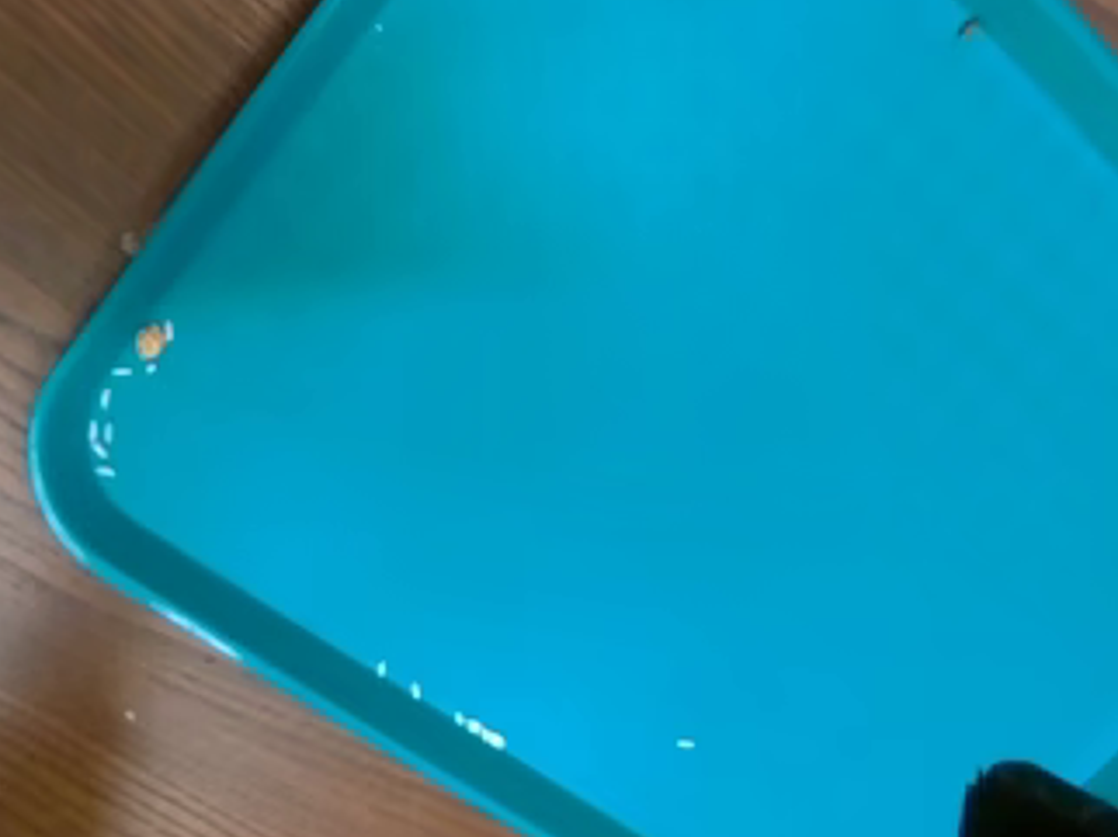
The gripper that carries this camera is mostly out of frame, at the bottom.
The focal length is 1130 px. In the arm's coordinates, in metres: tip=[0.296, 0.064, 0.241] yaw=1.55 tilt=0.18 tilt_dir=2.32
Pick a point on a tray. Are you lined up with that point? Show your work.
Tray: at (758, 435)
Spot straight below the gripper: (317, 247)
Error right in the image ≈ 0.140 m
Error up in the image ≈ -0.063 m
Image right, in the arm's axes = (cos(yaw), sin(yaw)) = (cos(1.55), sin(1.55)) = (0.021, 1.000)
Image up, in the arm's axes = (-sin(yaw), cos(yaw)) = (-1.000, 0.021)
Move = error right · image right + error up · image up = 0.140 · (0.021, 1.000) + (-0.063) · (-1.000, 0.021) = (0.066, 0.139) m
Target = tip + move = (0.296, 0.064) + (0.066, 0.139) = (0.362, 0.203) m
Distance to move = √(0.066² + 0.139²) = 0.154 m
Lined up (within 0.02 m)? 0.154 ≥ 0.02, so no
